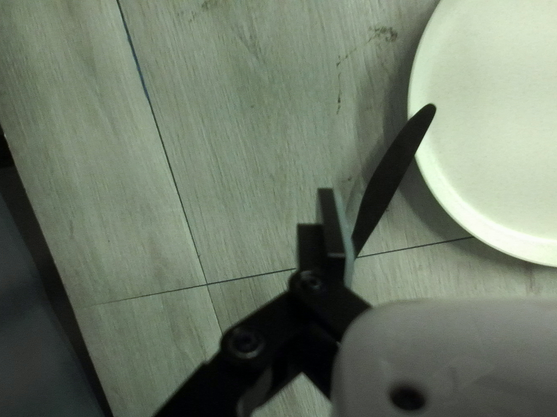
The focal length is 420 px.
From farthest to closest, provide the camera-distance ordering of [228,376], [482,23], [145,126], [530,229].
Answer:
[145,126], [530,229], [482,23], [228,376]

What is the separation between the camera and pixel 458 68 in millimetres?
311

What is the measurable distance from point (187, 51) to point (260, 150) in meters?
0.10

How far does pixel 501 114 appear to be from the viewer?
314mm

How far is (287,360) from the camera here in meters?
0.10

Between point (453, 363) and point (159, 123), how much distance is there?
1.160ft

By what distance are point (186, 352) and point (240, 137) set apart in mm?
229

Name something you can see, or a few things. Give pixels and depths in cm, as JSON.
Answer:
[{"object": "black knife", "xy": [393, 172], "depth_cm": 32.2}]

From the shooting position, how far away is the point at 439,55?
0.31 m

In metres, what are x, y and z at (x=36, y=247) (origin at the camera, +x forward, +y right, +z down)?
(0.441, -0.252, 0.041)

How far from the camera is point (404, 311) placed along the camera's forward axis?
0.255 feet

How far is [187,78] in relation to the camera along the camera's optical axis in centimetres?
36.2

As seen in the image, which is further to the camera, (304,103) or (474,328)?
(304,103)

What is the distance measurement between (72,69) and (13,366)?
0.29 meters

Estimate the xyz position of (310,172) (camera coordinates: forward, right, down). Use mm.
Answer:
(359, 28, -31)

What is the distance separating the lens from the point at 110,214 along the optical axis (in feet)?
1.35

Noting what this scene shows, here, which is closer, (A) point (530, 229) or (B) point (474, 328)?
(B) point (474, 328)

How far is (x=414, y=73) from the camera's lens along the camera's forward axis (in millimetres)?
306
